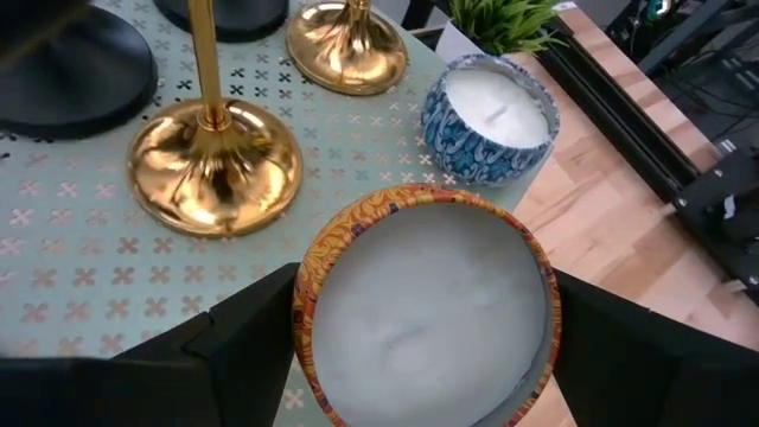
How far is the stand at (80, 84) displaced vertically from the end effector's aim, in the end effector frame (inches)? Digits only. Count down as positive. -2.1
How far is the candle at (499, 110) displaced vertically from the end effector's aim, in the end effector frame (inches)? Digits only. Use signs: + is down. -1.6
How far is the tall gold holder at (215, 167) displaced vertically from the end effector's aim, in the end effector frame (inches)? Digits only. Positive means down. -0.9
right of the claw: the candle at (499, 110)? Yes.
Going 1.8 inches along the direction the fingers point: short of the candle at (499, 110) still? Yes.
